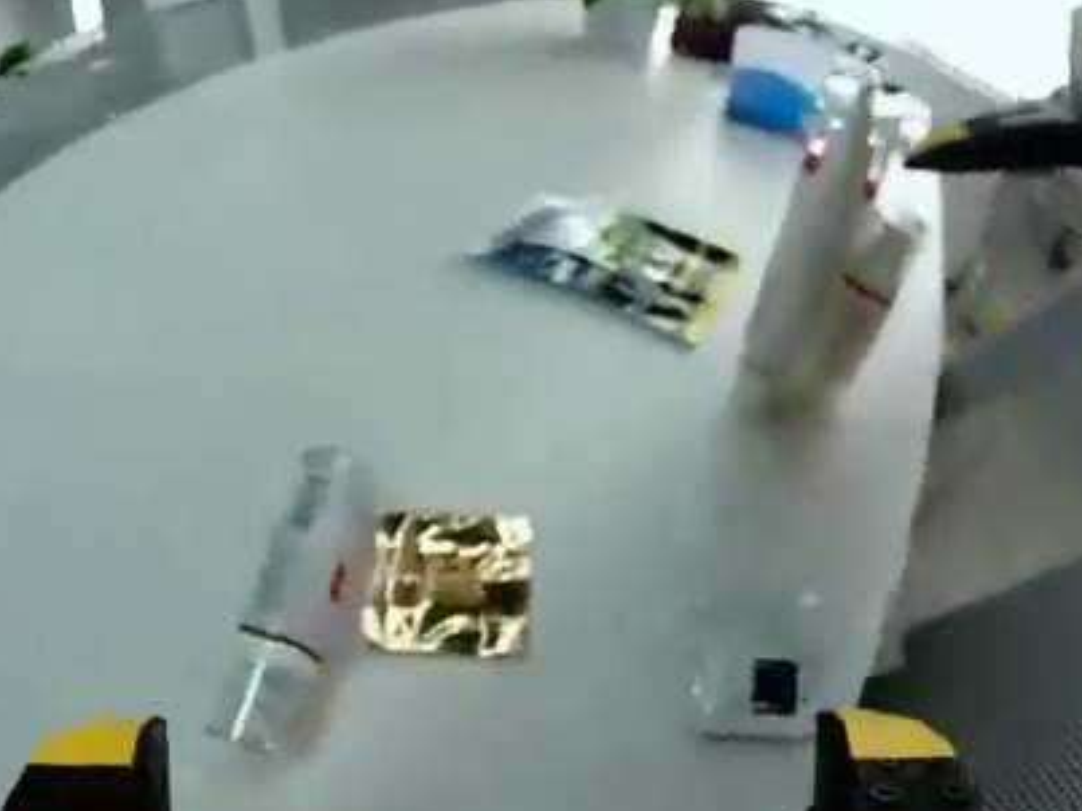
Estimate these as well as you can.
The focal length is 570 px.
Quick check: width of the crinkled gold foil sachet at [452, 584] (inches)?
2.5 inches.
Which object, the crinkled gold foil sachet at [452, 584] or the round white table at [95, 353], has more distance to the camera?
The round white table.
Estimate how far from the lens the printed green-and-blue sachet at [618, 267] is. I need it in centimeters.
33.7 centimeters.
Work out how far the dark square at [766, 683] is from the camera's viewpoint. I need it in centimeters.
19.0 centimeters.
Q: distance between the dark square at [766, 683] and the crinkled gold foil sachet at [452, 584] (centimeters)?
13.2 centimeters.
